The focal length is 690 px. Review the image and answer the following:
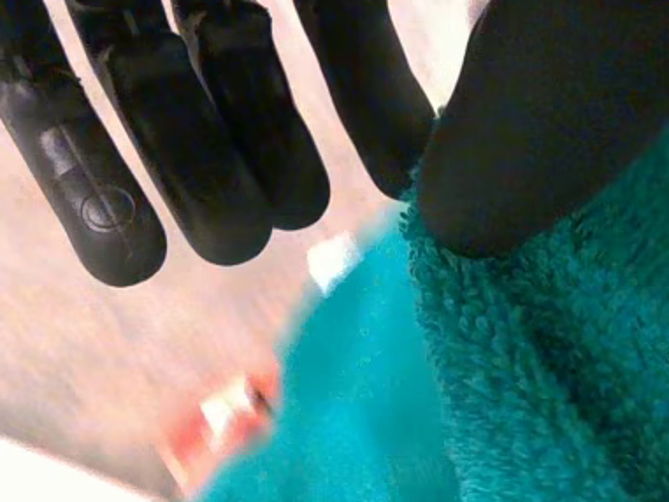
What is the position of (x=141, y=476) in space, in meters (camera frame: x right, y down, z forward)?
(-0.157, 0.184, 0.549)

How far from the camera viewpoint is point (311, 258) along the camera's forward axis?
0.564 metres

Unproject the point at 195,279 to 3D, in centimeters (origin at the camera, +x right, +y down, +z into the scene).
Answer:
(-11.0, 2.3, 53.9)

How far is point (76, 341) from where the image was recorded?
0.519 meters

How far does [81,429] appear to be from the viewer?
1.741ft

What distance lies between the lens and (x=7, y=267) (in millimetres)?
497

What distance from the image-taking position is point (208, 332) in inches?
21.58

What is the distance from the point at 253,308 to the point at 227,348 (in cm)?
3.9

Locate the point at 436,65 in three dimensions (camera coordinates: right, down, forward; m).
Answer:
(0.082, -0.151, 0.569)

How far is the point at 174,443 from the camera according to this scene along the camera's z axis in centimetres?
52.9

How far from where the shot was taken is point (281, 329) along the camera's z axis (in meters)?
0.566

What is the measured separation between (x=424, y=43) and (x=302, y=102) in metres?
0.112

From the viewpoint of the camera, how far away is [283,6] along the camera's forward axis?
527 mm

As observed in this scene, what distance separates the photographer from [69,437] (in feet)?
1.734
